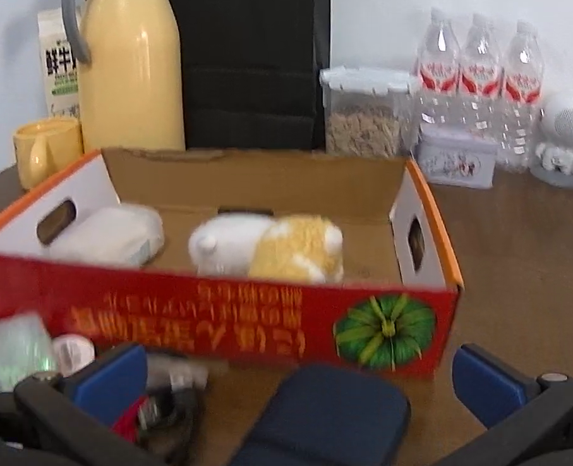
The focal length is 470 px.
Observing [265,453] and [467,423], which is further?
[467,423]

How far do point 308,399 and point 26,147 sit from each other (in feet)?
1.610

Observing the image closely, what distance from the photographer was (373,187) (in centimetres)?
46.1

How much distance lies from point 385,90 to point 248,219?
0.294 meters

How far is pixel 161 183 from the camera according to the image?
0.487m

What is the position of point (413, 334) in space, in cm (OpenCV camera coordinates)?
(7.3, 5.9, 26.2)

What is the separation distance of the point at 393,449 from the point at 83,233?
0.941 feet

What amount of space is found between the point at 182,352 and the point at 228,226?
10.5 centimetres

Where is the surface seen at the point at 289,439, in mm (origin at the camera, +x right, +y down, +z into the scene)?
(1, 97, 207)

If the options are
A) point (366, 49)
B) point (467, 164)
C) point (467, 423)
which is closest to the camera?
point (467, 423)

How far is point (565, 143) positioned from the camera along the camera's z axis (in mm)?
599

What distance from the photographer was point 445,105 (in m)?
0.625

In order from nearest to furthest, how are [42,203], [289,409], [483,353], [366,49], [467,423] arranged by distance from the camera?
1. [483,353]
2. [289,409]
3. [467,423]
4. [42,203]
5. [366,49]

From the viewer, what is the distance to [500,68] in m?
0.594

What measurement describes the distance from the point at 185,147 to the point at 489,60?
0.451 metres

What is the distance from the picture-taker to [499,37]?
0.605 m

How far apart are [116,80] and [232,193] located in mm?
211

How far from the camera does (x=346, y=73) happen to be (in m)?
0.606

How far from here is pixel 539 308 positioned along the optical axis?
1.130ft

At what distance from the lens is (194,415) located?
0.240 m

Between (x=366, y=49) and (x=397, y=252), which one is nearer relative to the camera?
(x=397, y=252)

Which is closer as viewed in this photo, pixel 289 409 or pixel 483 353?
pixel 483 353

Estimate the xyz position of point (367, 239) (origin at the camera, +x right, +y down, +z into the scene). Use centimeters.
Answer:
(7.7, 0.6, 44.7)
